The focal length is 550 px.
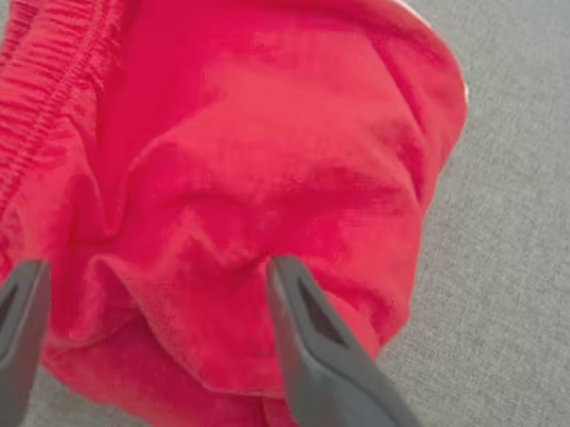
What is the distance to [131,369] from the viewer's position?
0.14 metres

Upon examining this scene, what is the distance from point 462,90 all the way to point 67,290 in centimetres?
14.6

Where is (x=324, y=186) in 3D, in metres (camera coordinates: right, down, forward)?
(0.010, -0.007, 0.151)

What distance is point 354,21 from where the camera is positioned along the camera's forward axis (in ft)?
0.61

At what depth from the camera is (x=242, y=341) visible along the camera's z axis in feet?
0.44

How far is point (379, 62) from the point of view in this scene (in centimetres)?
17.9

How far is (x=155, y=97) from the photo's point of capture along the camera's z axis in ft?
0.55

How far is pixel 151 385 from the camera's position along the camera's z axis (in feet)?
0.46

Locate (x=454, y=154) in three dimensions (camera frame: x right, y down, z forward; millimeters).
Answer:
(63, -22, 225)

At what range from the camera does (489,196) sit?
21.9cm

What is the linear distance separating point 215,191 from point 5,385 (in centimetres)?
7.8

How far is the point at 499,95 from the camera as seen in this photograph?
0.25m

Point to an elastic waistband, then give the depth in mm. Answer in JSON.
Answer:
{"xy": [37, 115], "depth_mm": 148}

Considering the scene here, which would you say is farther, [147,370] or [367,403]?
[147,370]

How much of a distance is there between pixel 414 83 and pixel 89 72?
4.03 inches

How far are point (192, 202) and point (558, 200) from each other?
0.15 m

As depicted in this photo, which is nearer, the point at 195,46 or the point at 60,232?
the point at 60,232

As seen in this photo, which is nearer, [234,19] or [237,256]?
[237,256]
